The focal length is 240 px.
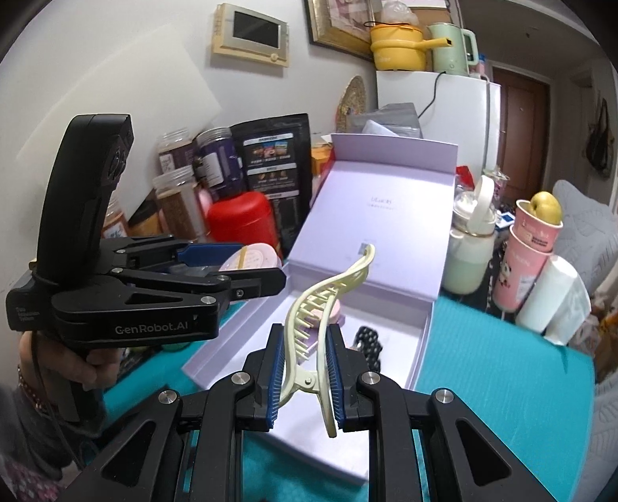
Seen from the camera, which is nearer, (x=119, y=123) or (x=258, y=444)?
(x=119, y=123)

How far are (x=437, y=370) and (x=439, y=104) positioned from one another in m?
0.899

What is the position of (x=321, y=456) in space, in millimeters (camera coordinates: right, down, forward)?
(14, 202, 178)

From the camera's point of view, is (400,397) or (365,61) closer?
(400,397)

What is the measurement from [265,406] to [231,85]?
60.1 centimetres

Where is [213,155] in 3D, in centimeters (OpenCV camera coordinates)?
(-14.8, -15.1, 34.1)

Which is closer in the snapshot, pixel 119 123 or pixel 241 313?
pixel 119 123

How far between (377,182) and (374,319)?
0.217 metres

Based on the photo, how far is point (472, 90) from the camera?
0.592 m

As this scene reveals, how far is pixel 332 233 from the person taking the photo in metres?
0.363

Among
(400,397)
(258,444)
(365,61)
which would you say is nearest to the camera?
(400,397)

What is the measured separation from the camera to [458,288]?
0.342m

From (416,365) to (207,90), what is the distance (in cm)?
56.5

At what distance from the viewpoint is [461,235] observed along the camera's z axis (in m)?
0.304

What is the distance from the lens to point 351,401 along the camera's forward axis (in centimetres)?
6.5

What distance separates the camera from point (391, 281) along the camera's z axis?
0.299m

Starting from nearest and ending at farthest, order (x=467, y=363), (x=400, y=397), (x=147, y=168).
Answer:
(x=400, y=397) → (x=467, y=363) → (x=147, y=168)

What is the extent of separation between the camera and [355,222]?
0.359 m

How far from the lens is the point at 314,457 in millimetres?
141

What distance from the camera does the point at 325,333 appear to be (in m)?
0.111

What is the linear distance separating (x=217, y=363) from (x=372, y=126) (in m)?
0.568

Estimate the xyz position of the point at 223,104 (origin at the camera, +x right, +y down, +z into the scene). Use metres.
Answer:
(-0.188, -0.331, 0.454)

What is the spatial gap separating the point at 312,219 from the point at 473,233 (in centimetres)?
25.0
